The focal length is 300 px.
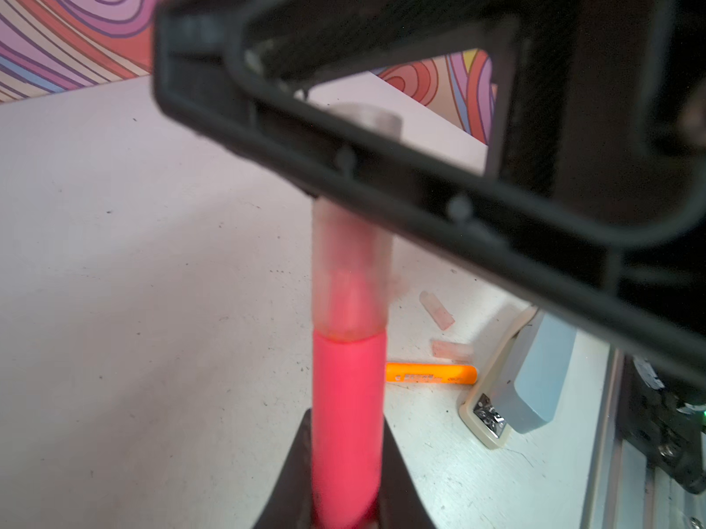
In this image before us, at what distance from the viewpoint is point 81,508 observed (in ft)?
0.575

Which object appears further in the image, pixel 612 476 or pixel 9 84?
pixel 9 84

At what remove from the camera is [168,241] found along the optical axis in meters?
0.289

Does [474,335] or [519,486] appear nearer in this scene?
[519,486]

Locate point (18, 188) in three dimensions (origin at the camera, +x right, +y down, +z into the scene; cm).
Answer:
(-33.5, -7.2, 28.1)

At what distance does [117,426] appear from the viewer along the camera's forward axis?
0.658ft

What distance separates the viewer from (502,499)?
9.40 inches

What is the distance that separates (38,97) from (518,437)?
64.5 cm

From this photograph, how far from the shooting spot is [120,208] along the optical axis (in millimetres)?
296

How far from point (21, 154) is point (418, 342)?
0.461 m

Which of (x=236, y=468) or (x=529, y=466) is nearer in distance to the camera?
(x=236, y=468)

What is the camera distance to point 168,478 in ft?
0.633

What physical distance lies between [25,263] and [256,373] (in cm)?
21.9

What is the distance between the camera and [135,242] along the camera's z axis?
27.9 cm

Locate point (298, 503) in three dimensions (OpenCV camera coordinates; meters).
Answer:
(-0.012, 0.049, 0.066)

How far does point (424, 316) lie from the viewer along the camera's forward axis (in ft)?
1.038

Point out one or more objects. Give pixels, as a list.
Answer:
- neon pink pen (346, 402)
- translucent pen cap (346, 274)

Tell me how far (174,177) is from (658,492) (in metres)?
0.556
